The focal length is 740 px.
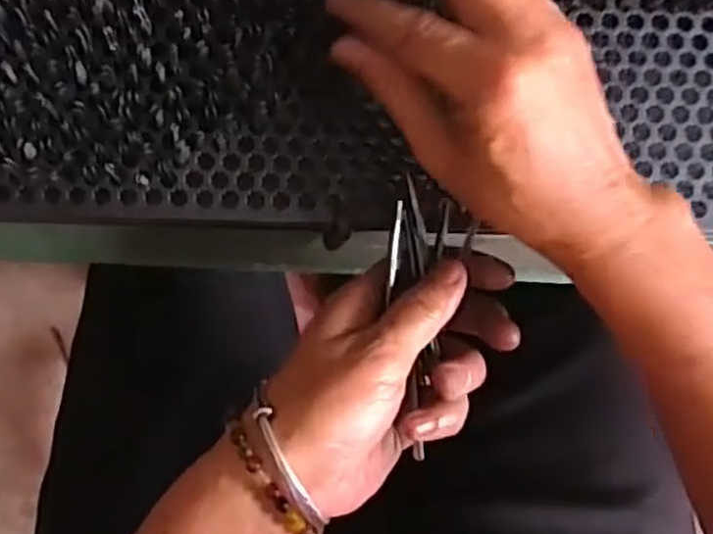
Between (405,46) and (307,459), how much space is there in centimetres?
15.9

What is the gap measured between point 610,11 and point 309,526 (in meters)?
0.267

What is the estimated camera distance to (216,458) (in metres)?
0.291

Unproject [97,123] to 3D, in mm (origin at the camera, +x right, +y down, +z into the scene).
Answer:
(-121, -67, 321)

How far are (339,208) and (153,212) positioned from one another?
0.086 m

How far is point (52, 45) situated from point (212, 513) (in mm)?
211

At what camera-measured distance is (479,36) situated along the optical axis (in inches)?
10.49

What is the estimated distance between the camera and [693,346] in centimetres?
29.2

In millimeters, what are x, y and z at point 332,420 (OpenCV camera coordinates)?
(-11, 56, 283)

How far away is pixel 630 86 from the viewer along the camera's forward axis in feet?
1.182

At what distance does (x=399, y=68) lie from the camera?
0.924 feet

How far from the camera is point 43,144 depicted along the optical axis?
31.4 cm

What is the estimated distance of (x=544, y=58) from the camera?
0.266 metres

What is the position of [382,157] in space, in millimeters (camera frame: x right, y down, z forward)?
(10, -52, 343)

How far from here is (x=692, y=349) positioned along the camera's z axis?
292mm

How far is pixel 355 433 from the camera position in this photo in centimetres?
29.0

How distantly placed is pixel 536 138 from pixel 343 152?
3.90 inches
